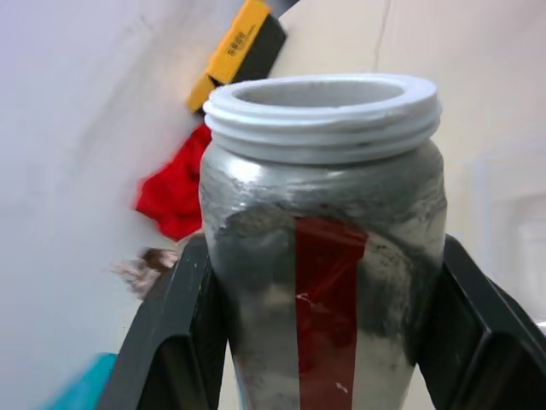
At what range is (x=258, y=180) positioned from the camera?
0.186ft

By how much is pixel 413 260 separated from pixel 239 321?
0.119ft

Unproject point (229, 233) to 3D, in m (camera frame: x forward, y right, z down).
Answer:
(0.061, -0.008, 0.005)

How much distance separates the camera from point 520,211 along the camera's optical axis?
0.726 feet

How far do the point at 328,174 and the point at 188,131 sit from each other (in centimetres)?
66.2

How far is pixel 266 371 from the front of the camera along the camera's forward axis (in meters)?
0.072

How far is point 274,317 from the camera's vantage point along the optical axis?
0.064 metres

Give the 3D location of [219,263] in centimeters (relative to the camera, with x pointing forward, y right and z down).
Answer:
(6.6, -1.0, 1.1)

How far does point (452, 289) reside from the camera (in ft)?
0.211

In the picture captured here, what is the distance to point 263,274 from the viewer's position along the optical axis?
0.200 ft

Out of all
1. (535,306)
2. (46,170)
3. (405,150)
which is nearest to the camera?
(405,150)

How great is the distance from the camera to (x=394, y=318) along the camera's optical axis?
0.063m

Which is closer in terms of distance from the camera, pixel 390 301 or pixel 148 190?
pixel 390 301

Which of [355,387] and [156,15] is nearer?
[355,387]

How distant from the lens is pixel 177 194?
0.579 metres

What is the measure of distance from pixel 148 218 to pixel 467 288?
1.983 feet

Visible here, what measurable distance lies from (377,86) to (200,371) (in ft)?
0.220
